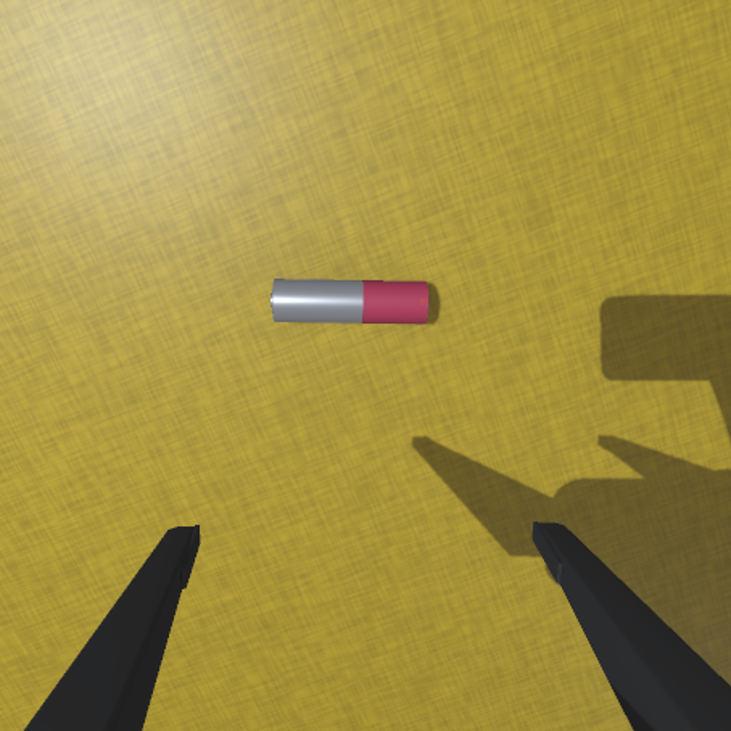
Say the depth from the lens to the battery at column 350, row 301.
It's about 278 millimetres away.
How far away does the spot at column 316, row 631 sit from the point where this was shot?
Maybe 343 millimetres.
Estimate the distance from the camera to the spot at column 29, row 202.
Estimated at 279 millimetres.
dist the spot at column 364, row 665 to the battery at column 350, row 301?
Roughly 193 millimetres in a straight line.
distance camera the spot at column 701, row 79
Somewhere near 277 millimetres.
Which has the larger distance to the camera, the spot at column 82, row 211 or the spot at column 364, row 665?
The spot at column 364, row 665, I'd say.
